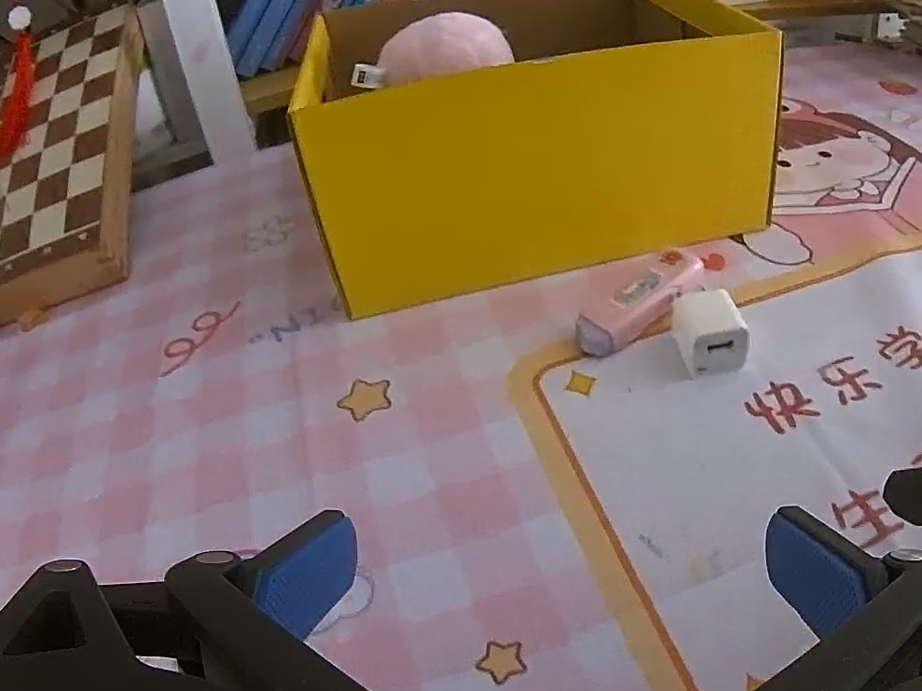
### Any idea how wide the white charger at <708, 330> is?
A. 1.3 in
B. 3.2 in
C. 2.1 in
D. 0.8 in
A

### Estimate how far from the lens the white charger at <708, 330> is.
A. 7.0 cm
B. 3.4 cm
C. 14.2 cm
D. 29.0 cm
D

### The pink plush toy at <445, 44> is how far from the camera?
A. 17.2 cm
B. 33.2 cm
B

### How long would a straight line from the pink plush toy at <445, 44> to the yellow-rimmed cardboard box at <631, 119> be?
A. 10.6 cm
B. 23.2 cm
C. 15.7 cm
A

